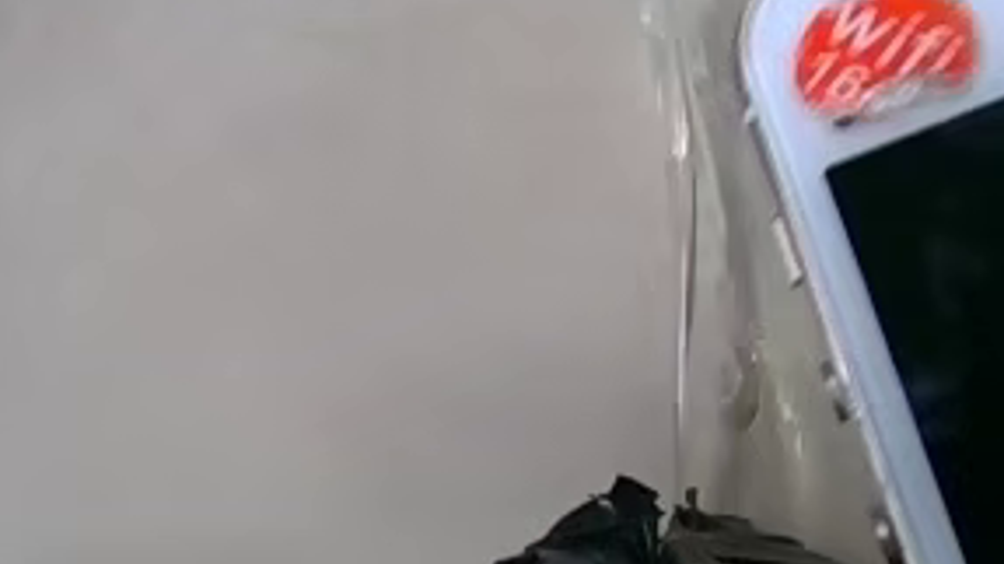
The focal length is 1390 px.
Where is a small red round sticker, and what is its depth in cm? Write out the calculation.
Location: (893, 40)
Edge pixels: (795, 71), (972, 18)
Apparent size = √((972 - 795)² + (71 - 18)²) = 185 px
Real size ≈ 1.3 cm
Distance = focal length · real size / apparent size = 1390 · 1.3 / 185 = 9.8 cm
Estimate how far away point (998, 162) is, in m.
0.097
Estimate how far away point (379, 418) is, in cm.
11.1
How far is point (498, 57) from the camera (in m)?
0.119
